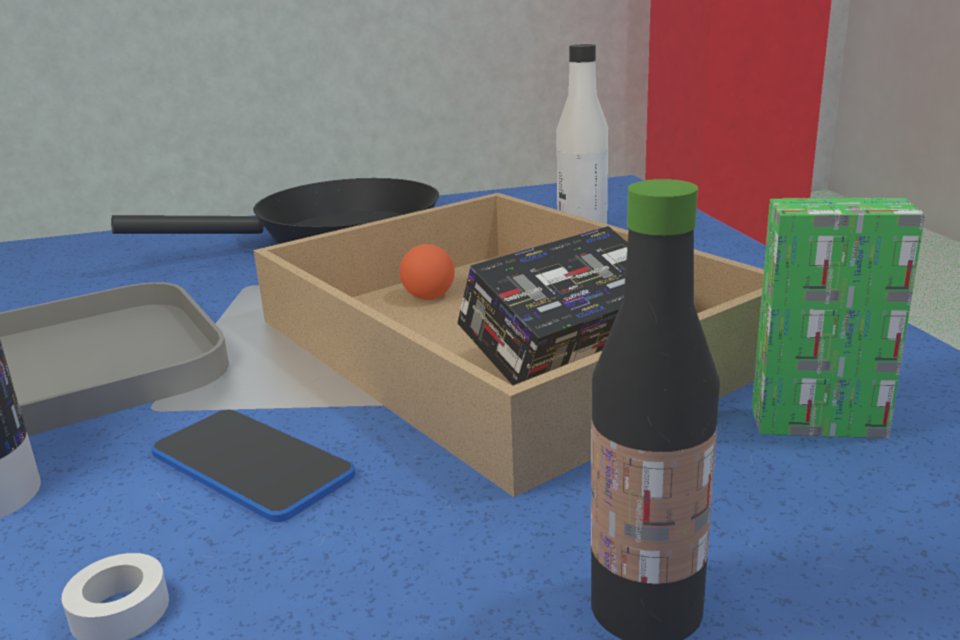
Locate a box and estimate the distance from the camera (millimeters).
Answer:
(545, 303), 678 millimeters

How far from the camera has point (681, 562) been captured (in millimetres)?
420

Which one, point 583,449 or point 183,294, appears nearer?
point 583,449

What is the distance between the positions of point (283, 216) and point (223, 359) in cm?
44.5

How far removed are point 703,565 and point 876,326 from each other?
24.3cm

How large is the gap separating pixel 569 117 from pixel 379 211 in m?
0.345

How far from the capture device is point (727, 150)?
3288 mm

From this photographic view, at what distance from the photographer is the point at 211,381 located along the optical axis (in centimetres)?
74.0

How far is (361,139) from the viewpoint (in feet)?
12.838

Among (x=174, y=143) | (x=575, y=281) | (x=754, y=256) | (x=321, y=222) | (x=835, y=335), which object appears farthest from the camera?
(x=174, y=143)

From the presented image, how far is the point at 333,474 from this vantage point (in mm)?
584

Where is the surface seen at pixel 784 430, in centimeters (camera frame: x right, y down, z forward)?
(21.9, 8.0, 61.8)

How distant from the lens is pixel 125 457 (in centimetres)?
63.3

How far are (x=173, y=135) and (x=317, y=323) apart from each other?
10.838ft

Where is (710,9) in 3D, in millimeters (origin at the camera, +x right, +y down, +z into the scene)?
(825, -1111, 3074)

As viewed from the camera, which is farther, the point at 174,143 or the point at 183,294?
the point at 174,143

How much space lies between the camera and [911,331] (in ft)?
2.537

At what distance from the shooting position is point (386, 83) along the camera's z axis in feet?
12.617
